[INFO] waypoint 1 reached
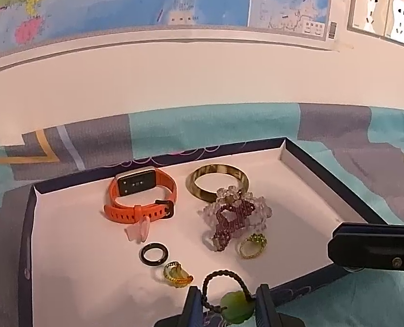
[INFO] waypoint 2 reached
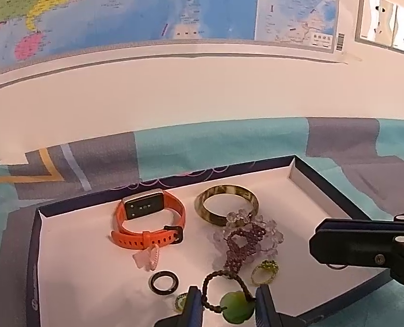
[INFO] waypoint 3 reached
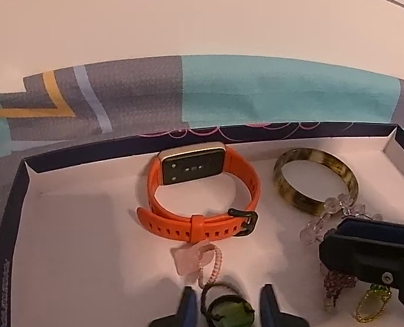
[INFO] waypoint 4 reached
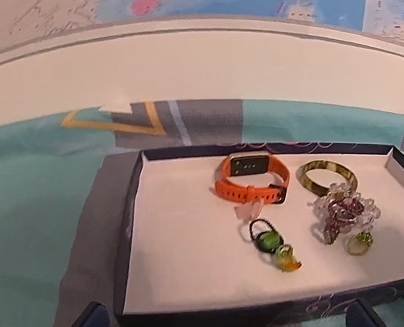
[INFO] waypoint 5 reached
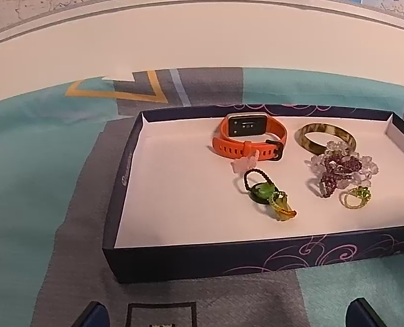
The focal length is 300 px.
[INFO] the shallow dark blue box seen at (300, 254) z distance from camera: 0.16 meters.
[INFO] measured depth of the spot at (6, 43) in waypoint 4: 0.33 meters.
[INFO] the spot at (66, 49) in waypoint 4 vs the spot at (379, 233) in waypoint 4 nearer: The spot at (379, 233) in waypoint 4.
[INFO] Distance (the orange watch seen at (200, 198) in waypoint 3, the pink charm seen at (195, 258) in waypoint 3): 0.05 meters.
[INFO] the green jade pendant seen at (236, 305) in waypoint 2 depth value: 0.12 meters.
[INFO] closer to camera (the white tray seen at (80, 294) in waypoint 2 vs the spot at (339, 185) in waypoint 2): The white tray seen at (80, 294) in waypoint 2.
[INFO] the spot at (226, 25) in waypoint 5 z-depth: 0.35 meters.
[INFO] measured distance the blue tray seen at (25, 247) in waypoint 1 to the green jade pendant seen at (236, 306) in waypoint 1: 0.18 meters.
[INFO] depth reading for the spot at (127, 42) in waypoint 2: 0.32 meters.
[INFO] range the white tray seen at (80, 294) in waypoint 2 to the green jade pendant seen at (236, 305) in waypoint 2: 0.15 meters.
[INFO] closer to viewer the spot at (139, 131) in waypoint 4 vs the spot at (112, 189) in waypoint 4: The spot at (112, 189) in waypoint 4.
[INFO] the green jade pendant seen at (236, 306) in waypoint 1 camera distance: 0.11 meters.
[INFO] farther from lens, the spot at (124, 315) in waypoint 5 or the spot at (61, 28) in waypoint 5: The spot at (61, 28) in waypoint 5.
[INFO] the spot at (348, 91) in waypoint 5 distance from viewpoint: 0.37 meters.
